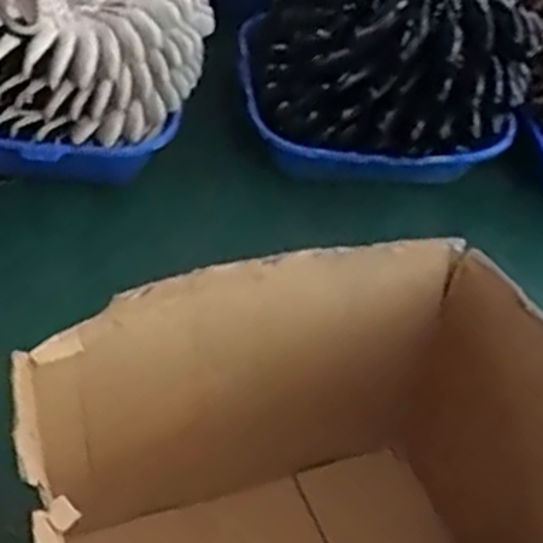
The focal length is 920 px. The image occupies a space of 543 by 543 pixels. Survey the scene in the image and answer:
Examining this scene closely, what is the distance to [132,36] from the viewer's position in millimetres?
1841

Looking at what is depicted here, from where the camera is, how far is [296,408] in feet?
4.96

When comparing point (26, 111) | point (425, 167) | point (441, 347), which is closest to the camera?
point (441, 347)

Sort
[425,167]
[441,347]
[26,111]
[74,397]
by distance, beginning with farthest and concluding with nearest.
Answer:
1. [425,167]
2. [26,111]
3. [441,347]
4. [74,397]

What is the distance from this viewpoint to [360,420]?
5.208 feet

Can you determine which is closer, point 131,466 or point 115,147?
point 131,466

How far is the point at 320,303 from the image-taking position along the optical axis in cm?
132.4

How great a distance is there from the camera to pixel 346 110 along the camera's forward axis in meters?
2.05

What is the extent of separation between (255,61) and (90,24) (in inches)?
18.42

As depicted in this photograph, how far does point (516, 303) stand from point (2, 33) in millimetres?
1117

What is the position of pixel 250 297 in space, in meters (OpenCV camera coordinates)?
(-0.029, 0.037, 1.271)

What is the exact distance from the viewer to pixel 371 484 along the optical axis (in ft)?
5.18

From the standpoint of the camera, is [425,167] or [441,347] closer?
[441,347]

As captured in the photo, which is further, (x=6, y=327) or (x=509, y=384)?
(x=6, y=327)

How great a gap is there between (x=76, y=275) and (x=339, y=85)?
70.4 centimetres

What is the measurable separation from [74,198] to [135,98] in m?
0.26

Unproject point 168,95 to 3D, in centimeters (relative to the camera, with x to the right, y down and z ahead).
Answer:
(-22.2, -37.5, 198.7)

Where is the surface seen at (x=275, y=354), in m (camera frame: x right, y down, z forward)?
(0.005, 0.127, 1.395)

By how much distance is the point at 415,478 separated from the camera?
157.7cm

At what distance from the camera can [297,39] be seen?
2.08 meters

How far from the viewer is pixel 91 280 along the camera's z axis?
1.97 metres

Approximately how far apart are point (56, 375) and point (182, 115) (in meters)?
1.02

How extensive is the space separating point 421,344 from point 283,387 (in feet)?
0.74
